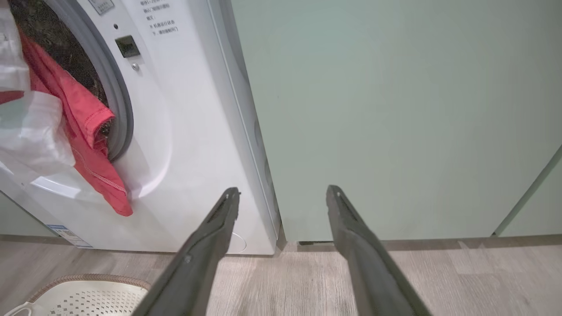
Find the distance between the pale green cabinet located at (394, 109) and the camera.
10.1 inches

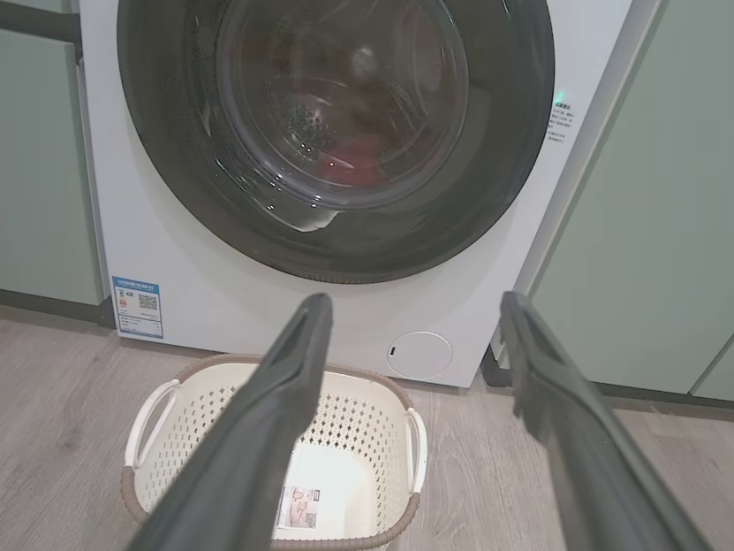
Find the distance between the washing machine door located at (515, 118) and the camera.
19.4 inches

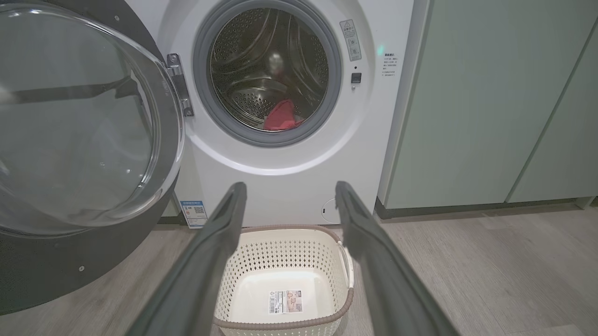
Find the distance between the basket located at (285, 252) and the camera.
24.3 inches

